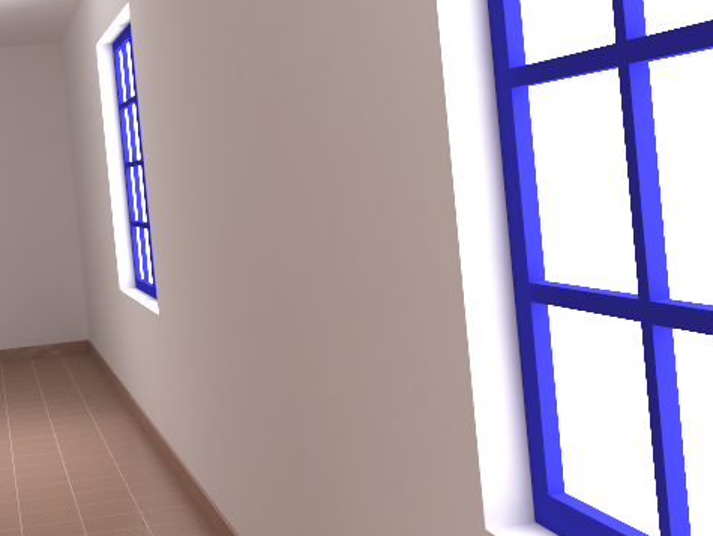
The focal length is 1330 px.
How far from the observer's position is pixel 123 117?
7568 mm

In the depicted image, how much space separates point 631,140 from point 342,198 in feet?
3.62

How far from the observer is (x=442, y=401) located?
2.34m

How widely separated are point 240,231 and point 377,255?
1369 millimetres

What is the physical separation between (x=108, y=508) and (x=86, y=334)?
5.29 meters

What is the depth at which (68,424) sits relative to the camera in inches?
293

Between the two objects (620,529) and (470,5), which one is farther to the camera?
(470,5)

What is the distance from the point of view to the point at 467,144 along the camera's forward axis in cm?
216

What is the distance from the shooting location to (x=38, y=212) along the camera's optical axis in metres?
10.4

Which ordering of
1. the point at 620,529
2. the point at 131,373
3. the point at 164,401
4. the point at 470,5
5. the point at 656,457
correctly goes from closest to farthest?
the point at 656,457
the point at 620,529
the point at 470,5
the point at 164,401
the point at 131,373

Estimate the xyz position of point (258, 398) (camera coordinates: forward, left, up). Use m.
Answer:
(3.93, 0.29, -0.38)

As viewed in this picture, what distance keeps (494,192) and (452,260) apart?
0.43 feet

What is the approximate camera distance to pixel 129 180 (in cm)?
760

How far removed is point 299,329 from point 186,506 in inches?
89.4

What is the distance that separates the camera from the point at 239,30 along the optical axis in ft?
11.9

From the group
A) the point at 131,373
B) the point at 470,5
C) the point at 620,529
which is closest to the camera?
the point at 620,529

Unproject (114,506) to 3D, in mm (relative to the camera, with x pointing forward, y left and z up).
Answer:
(5457, 994, -983)

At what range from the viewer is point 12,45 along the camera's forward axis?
10.3 meters

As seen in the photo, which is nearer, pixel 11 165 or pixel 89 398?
pixel 89 398

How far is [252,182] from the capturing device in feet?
12.1

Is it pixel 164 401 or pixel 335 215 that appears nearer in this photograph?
pixel 335 215

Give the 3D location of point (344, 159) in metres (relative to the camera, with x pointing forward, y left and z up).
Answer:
(2.76, 0.03, 0.22)

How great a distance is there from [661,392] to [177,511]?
3785 mm
